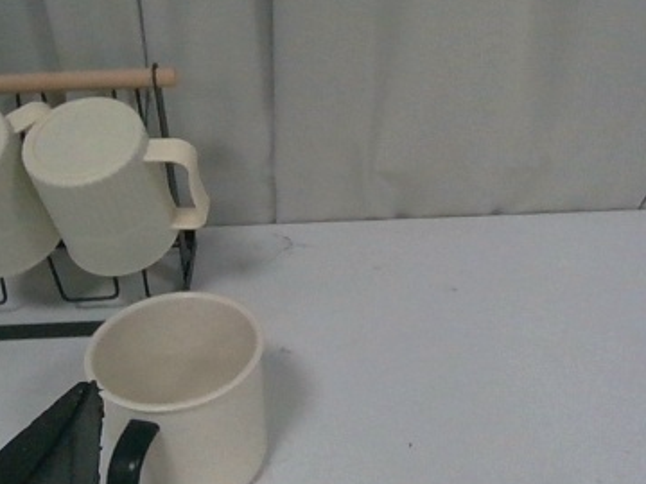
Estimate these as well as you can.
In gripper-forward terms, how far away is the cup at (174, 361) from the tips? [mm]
approximately 265 mm
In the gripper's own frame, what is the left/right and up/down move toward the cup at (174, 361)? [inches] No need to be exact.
4 in left and 9 in down
